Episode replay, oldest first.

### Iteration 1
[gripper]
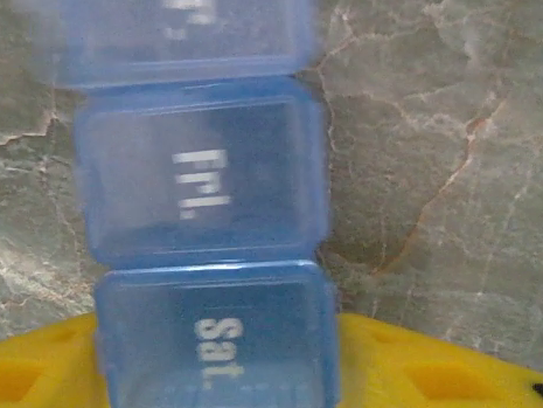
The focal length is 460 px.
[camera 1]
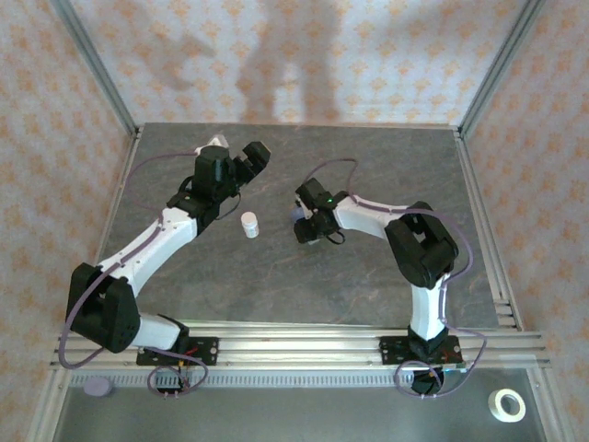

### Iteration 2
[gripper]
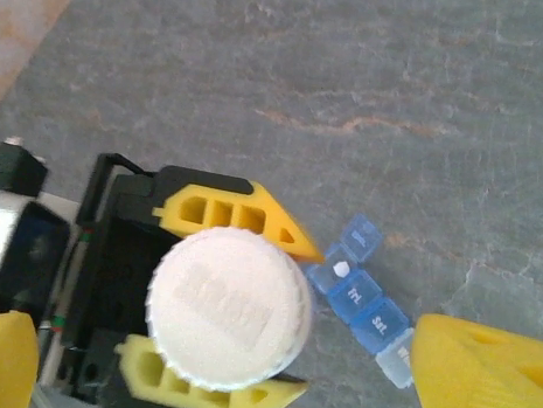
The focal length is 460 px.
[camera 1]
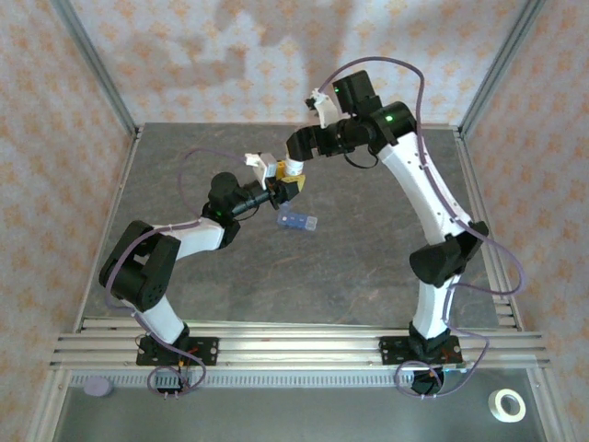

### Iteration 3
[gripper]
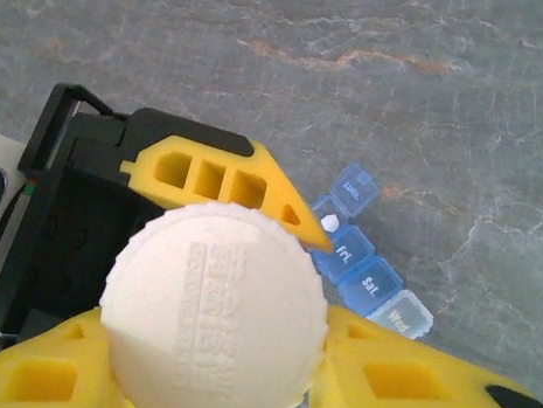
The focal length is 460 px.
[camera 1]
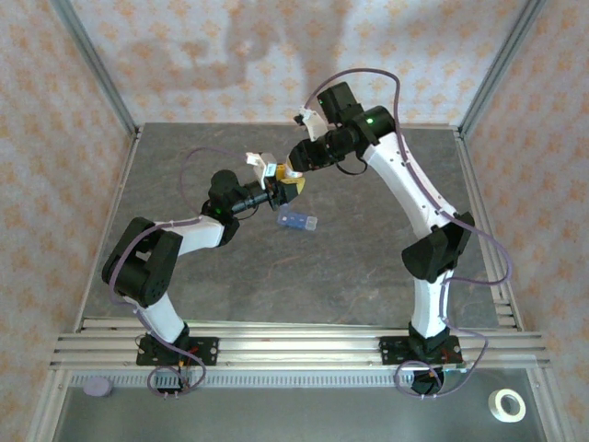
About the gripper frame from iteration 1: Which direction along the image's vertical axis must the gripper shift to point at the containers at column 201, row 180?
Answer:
Nudge it up.
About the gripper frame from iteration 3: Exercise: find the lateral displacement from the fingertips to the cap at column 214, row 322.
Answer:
Maybe 0.2 cm to the left.
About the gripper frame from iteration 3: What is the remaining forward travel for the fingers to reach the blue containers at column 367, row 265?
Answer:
Estimated 18.9 cm.
